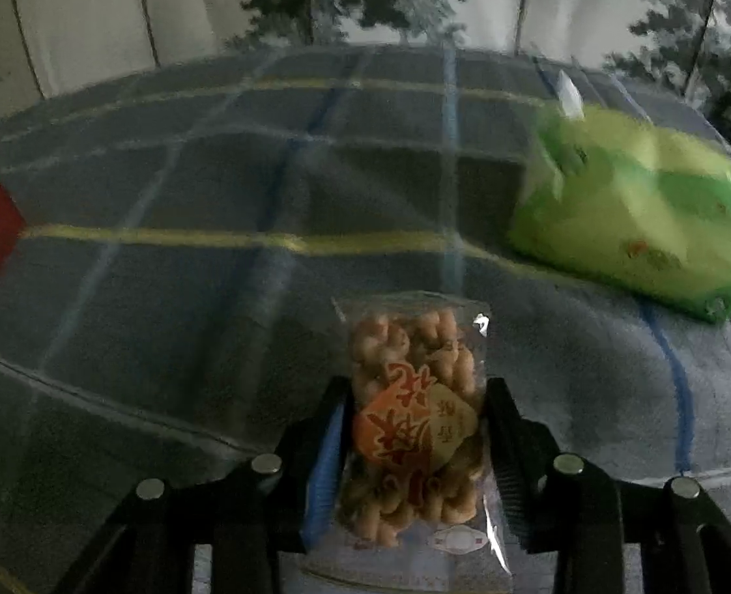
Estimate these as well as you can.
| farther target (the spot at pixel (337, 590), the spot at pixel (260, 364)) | spot at pixel (260, 364) |
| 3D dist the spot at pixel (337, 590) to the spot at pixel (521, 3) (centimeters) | 107 |
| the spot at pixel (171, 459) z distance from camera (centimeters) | 14 |
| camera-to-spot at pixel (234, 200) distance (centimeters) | 24 |
